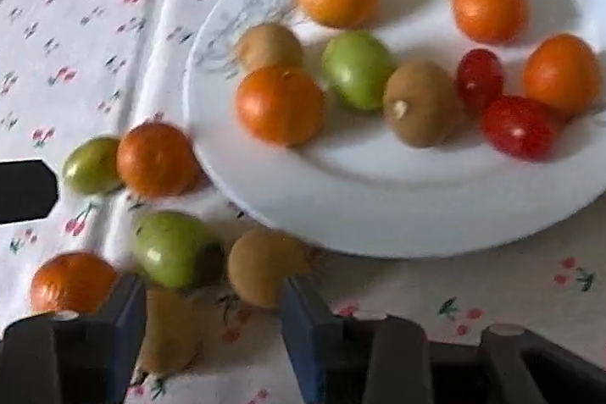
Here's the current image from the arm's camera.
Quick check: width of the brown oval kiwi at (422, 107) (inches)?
1.1 in
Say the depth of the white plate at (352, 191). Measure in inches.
8.5 in
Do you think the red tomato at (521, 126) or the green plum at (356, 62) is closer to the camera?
the red tomato
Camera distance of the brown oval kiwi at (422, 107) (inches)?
8.1 in
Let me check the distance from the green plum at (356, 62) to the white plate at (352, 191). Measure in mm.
49 mm
